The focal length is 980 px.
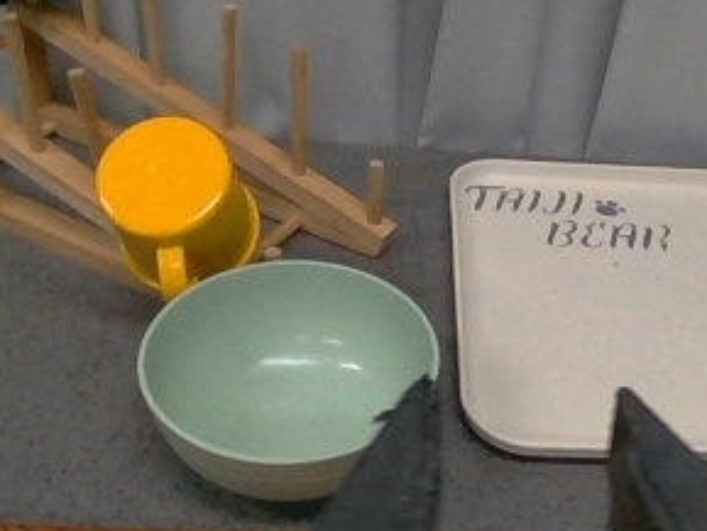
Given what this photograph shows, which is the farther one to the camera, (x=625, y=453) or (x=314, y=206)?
(x=314, y=206)

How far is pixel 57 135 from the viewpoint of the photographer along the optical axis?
0.73m

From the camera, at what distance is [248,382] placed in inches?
19.64

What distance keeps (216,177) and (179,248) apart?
0.128ft

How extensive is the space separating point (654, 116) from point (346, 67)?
0.23 meters

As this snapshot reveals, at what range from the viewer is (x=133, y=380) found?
0.52 metres

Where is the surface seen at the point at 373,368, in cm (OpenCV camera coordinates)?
(1.0, 5.2, 49.6)

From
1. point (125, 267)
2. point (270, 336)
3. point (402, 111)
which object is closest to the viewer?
point (270, 336)

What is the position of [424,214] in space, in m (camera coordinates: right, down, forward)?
(0.049, -0.035, 0.664)

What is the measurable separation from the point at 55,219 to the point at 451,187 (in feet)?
0.85

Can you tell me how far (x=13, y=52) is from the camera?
2.014 feet

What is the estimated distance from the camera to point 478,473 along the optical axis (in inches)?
18.57

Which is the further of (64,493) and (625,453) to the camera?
(64,493)

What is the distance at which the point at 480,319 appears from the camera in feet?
1.86

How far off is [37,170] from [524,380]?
30.3 cm

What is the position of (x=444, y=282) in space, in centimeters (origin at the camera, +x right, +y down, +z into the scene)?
(5.6, 1.0, 60.0)

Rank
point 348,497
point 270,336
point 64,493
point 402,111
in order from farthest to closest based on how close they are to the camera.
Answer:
point 402,111 → point 270,336 → point 64,493 → point 348,497

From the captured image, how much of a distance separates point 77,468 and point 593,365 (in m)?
0.27

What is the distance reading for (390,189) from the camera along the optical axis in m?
0.69

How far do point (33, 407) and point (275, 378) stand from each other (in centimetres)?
12.2

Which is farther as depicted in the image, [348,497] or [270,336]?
[270,336]

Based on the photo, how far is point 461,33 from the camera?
0.67 meters

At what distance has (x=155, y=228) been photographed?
1.566ft
